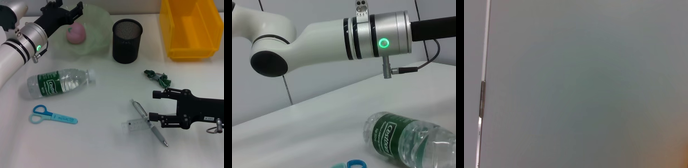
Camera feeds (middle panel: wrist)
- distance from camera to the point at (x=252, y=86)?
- 0.861 m
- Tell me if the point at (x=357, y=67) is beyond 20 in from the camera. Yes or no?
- yes
